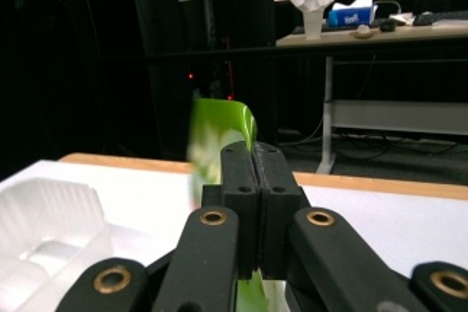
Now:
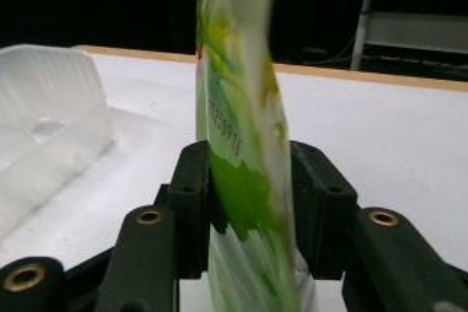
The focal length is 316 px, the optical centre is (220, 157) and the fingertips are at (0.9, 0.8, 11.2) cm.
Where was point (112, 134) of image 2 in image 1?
[111, 251]
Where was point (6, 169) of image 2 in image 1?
[22, 305]
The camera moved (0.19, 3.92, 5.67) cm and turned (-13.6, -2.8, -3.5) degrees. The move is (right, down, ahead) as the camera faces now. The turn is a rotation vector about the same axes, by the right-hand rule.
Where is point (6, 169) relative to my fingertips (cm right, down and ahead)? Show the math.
In image 1: (22, 305)
Lens distortion: small
Corrected for the turn = (22, 305) rotated by (13.6, 2.8, 3.5) degrees = (50, 208)
Disparity in x = 50 − 6 = 44 px
Pixels from centre = 50 − 220 = -170 px
Depth = (focal length × move right − pixels from centre × move ahead) / disparity = (316 × 0.19 − (-170) × 5.67) / 44 = (60.04 − (-963.9)) / 44 = 1023.94 / 44 = 23.3 cm
Right of the camera ≈ -16.0 cm
Down from the camera ≈ 0.8 cm
Offset = (right, down, depth) − fingertips = (-16.0, 0.8, 23.3) − (0.9, 0.8, 11.2) = (-16.9, 0.0, 12.1) cm
Between the fingers? no
